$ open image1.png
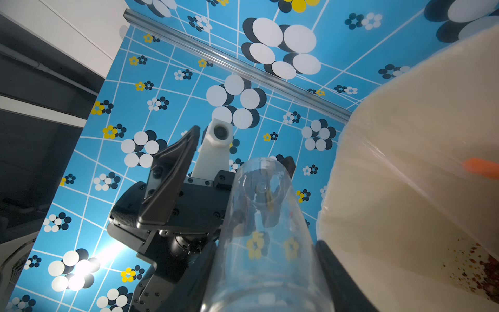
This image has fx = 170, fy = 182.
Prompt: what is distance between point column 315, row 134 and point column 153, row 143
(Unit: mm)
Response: 631 millimeters

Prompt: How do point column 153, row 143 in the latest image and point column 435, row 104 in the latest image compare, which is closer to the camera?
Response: point column 435, row 104 in the latest image

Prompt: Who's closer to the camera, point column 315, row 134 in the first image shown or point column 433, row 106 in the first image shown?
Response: point column 433, row 106 in the first image shown

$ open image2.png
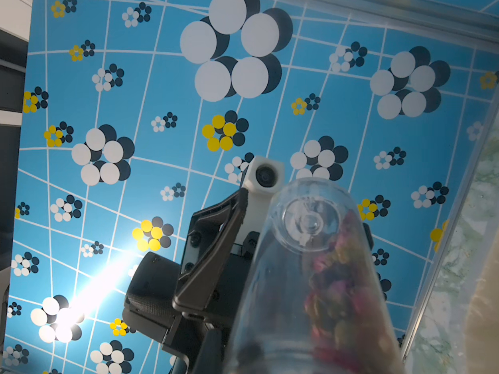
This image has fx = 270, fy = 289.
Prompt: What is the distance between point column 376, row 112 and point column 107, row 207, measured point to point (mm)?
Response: 631 millimeters

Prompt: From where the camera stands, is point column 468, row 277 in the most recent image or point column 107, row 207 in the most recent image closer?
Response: point column 468, row 277 in the most recent image

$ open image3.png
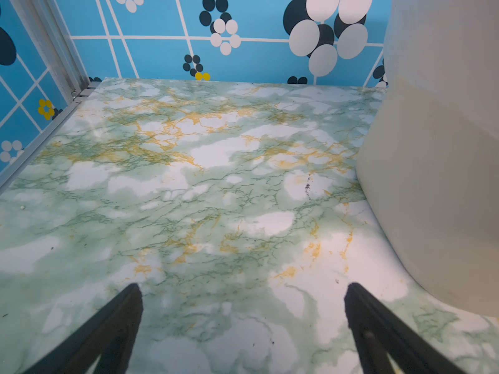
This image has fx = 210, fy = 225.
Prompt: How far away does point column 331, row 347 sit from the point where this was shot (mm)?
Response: 154 millimeters

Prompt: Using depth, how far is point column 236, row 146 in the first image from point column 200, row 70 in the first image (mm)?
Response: 308 millimeters

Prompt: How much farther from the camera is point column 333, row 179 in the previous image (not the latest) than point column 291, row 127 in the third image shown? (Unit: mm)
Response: 284 millimeters

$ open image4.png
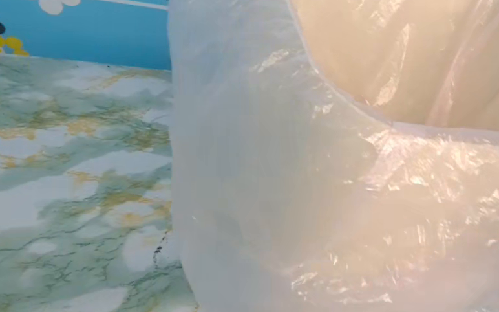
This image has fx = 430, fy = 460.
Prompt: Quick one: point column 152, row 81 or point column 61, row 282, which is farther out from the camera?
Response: point column 152, row 81

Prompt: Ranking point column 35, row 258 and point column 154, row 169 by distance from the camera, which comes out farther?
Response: point column 154, row 169

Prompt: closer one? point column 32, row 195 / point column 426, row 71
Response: point column 426, row 71

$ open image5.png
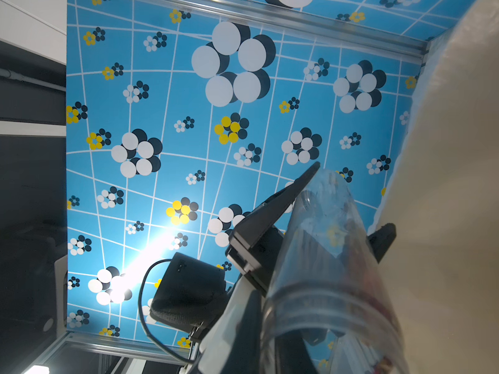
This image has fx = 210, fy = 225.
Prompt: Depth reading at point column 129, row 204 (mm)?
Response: 691 millimeters

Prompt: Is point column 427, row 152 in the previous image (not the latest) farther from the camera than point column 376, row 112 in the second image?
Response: no

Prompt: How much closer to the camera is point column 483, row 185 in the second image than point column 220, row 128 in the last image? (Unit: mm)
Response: 124 millimeters

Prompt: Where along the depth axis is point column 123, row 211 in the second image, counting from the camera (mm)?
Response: 623 millimeters

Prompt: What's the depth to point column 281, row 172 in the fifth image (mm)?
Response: 631 millimeters

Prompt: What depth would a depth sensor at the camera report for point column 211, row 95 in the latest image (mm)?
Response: 595 millimeters

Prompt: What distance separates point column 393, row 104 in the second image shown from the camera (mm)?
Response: 576 millimeters

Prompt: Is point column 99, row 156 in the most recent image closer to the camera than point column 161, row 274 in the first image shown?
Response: no

